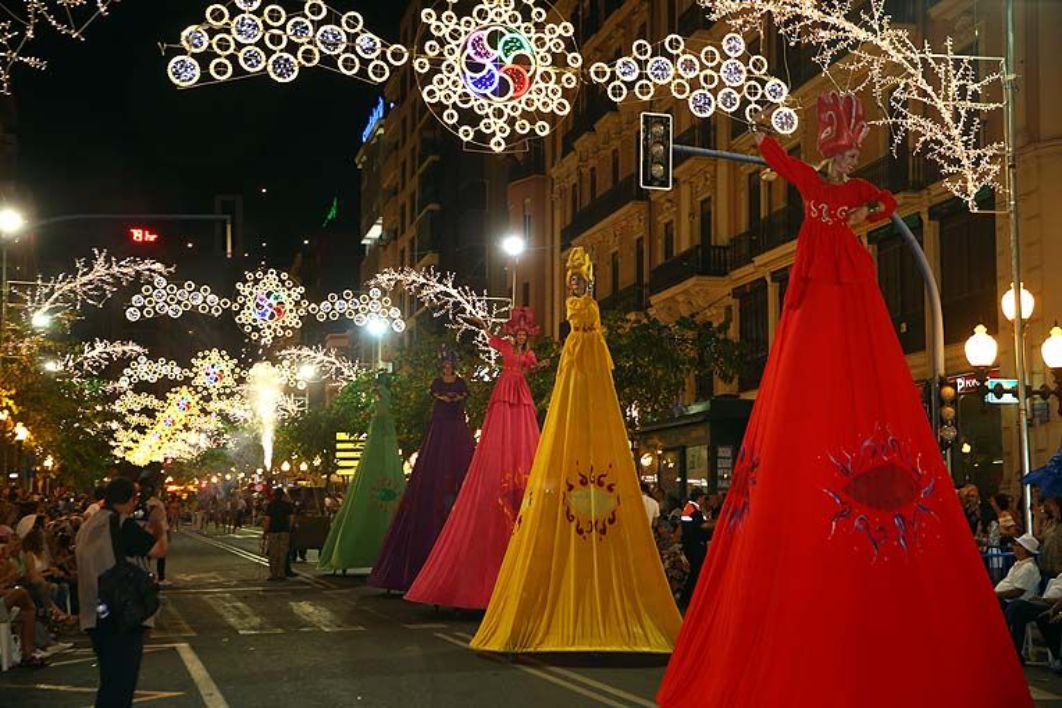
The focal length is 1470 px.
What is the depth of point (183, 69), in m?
12.844
